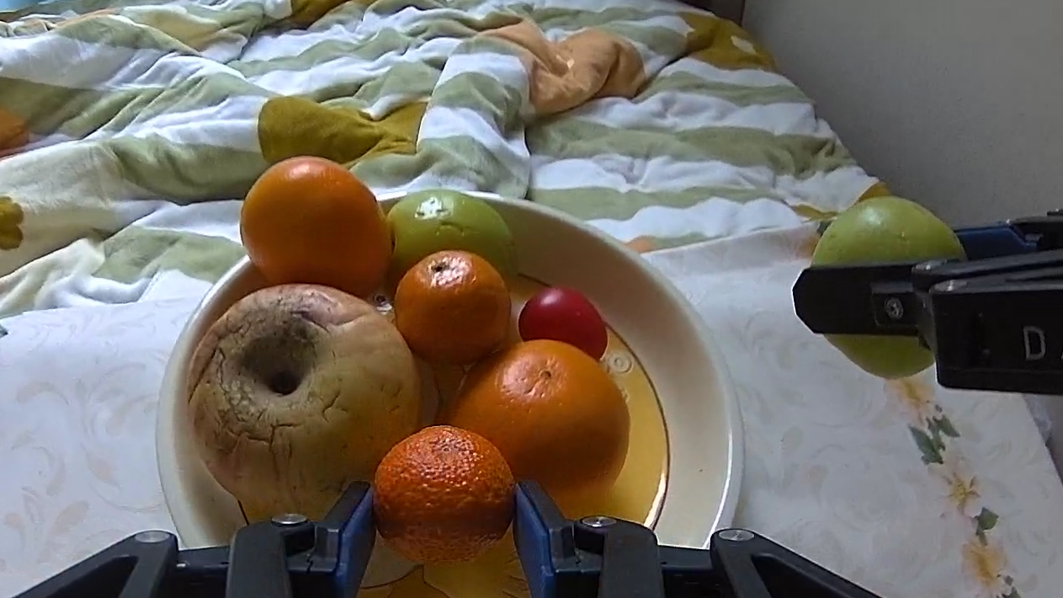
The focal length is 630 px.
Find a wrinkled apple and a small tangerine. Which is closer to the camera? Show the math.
Wrinkled apple: at (300, 393), depth: about 16.4 cm
Small tangerine: at (444, 493), depth: about 13.2 cm
Depths: 13.2 < 16.4
Closer: small tangerine
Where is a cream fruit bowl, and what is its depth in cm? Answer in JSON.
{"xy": [708, 406], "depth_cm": 20.8}
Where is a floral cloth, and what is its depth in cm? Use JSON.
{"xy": [1, 423], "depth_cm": 21.6}
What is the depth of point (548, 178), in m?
0.634
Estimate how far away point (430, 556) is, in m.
0.136
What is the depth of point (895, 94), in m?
0.722
